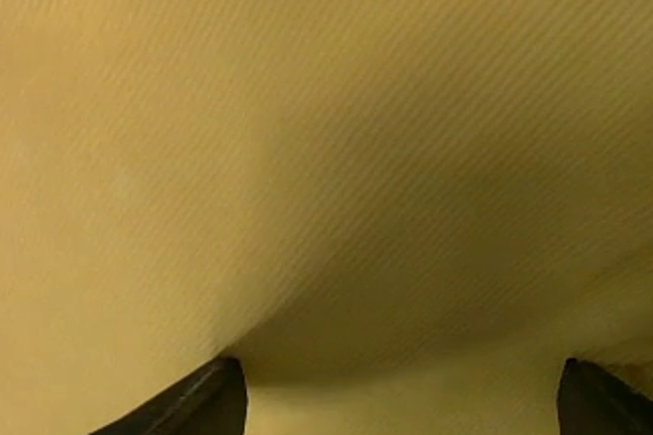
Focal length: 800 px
Q: Looking at this photo, what's the depth of the yellow cloth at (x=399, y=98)? No need to be exact.
A: roughly 123 millimeters
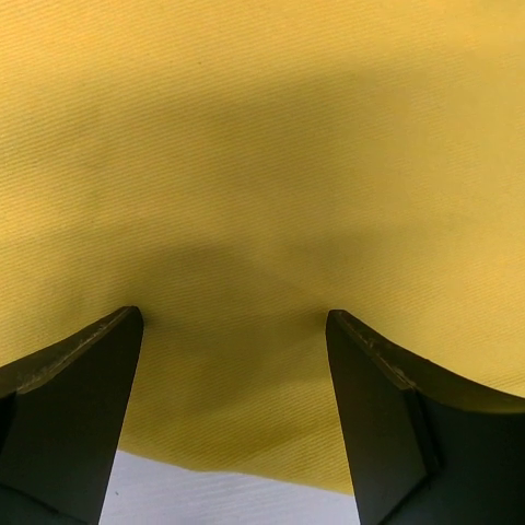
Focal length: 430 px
Q: Looking at this photo, what's the depth of the fabric at (x=237, y=170)? No need to be exact.
A: roughly 136 millimeters
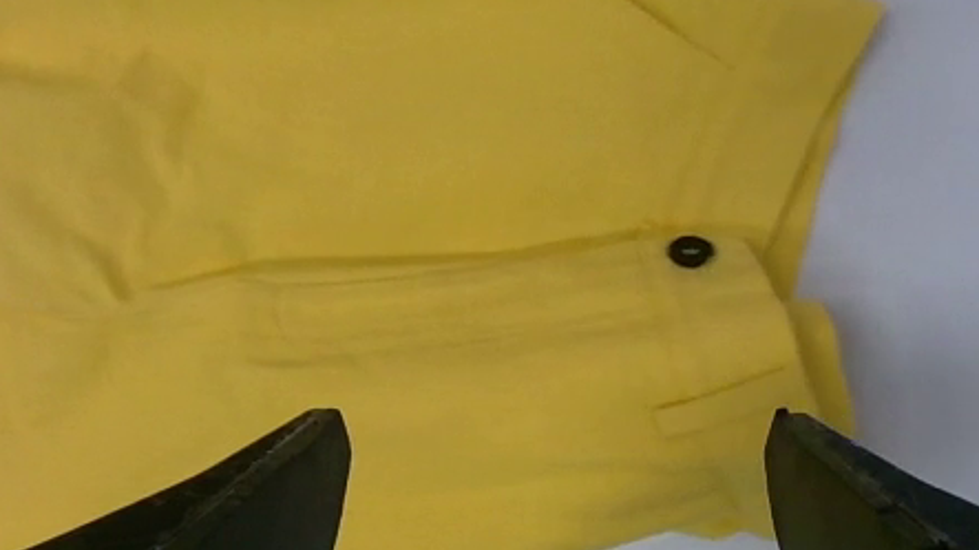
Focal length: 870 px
Q: Looking at this photo, what's the depth of the black button? No need to be exact.
A: roughly 348 millimeters
